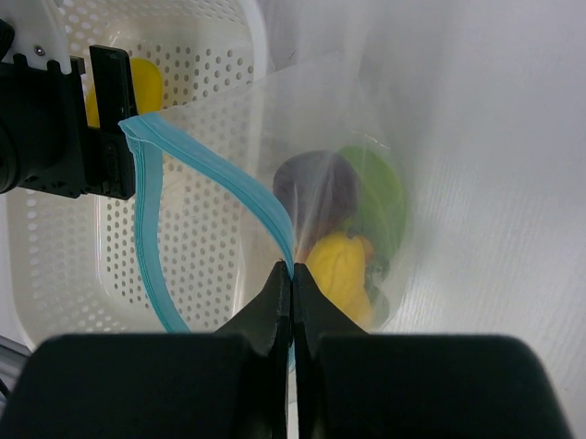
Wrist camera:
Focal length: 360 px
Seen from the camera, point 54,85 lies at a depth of 210 mm.
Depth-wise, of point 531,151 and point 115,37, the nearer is point 531,151.
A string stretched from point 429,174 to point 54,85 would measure 263 mm.
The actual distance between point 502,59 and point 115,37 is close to 338 mm.
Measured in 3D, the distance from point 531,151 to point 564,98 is 40 mm.
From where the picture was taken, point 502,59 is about 259 mm away.
